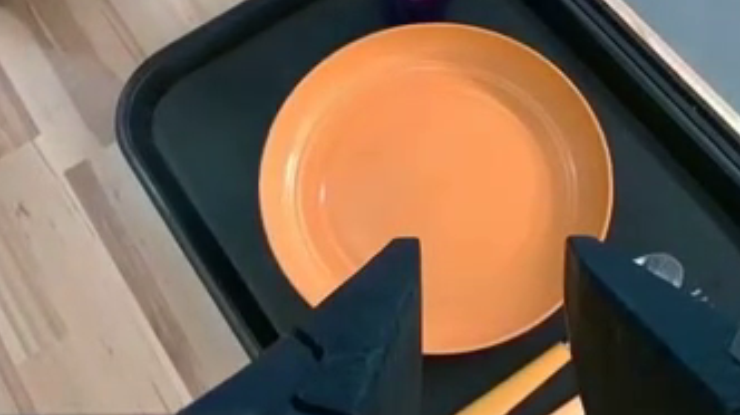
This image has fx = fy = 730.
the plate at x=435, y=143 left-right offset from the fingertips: 0.3 in to the left.
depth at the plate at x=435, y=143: 21.8 in.
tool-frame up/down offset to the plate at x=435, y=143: 5.5 in down.
